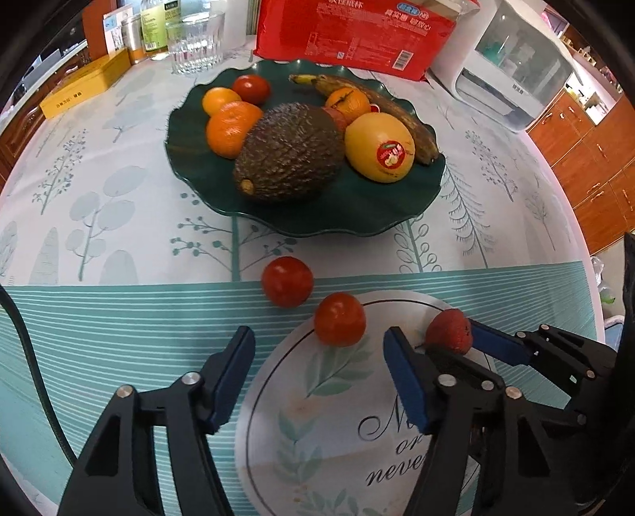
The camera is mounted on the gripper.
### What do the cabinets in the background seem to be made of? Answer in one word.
Wood

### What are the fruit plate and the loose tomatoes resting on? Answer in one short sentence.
They are on a table covered with a leaf-patterned cloth that has a striped teal section.

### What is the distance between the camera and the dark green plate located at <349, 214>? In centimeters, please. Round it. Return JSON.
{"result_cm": 16}

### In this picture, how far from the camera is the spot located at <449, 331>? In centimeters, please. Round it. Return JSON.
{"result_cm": 13}

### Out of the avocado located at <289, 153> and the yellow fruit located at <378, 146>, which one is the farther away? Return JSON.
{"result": "yellow fruit"}

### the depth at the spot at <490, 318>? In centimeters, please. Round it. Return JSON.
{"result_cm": 17}

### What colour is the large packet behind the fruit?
Bright red

